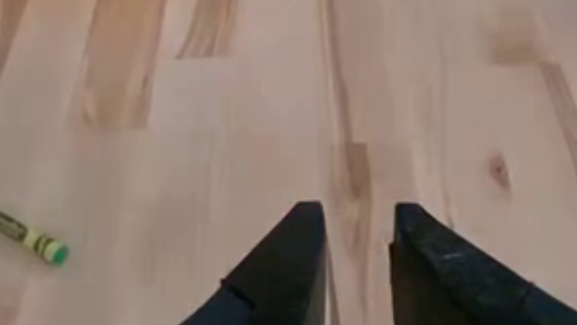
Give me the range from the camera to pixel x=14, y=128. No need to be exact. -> Approx. 33 cm.
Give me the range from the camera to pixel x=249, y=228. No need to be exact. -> Approx. 29 cm.
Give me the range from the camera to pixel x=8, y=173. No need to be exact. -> Approx. 32 cm.
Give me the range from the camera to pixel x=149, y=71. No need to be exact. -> Approx. 35 cm.
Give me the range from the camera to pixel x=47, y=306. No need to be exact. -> Approx. 27 cm.
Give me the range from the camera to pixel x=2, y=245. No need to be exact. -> Approx. 29 cm.
